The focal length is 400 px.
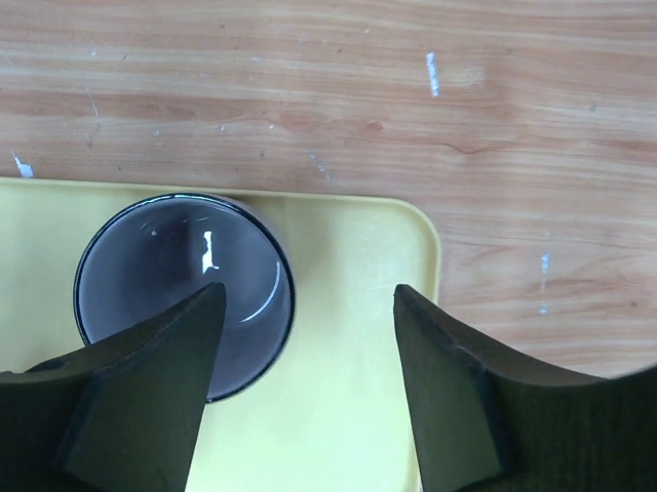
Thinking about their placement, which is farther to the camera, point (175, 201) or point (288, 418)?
point (288, 418)

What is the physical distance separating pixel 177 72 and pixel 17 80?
0.091 m

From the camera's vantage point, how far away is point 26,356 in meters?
0.244

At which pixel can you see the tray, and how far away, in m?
(354, 350), 0.257 m

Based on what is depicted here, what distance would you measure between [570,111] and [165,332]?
27.3cm

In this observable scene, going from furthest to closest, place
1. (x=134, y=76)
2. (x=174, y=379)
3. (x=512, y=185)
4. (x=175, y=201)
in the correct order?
1. (x=512, y=185)
2. (x=134, y=76)
3. (x=175, y=201)
4. (x=174, y=379)

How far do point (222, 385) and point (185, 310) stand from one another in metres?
0.071

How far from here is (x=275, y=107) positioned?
241 mm

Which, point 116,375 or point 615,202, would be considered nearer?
point 116,375

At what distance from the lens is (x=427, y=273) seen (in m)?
0.253

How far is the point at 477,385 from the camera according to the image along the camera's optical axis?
70 mm

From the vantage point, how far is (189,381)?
0.364 feet

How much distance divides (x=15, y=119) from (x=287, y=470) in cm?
27.5

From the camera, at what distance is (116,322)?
17.5 cm

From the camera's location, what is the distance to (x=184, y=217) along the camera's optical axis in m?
0.228

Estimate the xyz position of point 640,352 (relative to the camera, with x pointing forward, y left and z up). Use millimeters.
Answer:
(274, -218, -76)

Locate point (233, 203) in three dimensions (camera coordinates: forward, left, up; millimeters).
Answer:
(160, 37, 16)

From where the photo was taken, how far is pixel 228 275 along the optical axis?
0.791 ft
